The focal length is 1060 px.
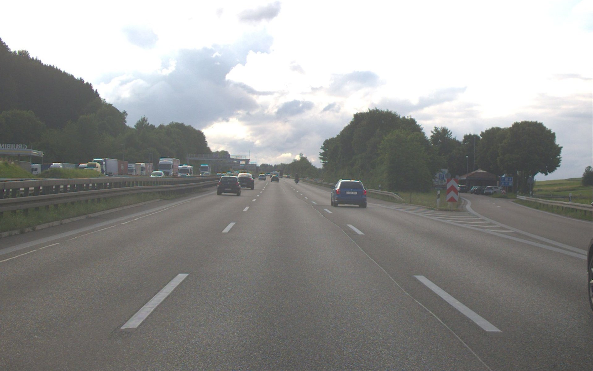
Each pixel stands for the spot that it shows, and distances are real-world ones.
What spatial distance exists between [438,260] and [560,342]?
9.56 meters

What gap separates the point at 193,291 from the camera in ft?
45.6

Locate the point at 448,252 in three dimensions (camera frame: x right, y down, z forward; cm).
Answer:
(315, 144, 2165)

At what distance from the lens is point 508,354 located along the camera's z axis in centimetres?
924

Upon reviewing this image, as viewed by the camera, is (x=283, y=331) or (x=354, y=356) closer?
(x=354, y=356)

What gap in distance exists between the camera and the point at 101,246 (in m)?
21.8

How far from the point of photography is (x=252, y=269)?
17219 millimetres

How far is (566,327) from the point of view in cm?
1096

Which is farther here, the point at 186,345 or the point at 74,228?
the point at 74,228

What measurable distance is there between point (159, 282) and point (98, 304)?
2.42 m

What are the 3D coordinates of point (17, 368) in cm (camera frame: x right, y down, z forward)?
(-219, 147, 837)

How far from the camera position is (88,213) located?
3400cm

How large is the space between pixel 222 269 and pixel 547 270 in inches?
217

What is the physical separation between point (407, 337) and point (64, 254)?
10924mm

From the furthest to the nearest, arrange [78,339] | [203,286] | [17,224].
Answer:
[17,224] > [203,286] > [78,339]

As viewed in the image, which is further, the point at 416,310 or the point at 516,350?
the point at 416,310

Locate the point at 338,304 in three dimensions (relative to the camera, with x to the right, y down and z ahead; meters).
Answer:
(0.53, 1.46, 12.70)

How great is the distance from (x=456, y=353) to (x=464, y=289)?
547 cm

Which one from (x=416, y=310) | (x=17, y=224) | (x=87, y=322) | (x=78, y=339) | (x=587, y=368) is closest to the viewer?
(x=587, y=368)

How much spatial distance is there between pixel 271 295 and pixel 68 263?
5.41m

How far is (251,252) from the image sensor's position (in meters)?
20.6

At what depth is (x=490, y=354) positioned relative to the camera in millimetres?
9141

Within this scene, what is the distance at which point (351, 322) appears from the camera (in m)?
11.0
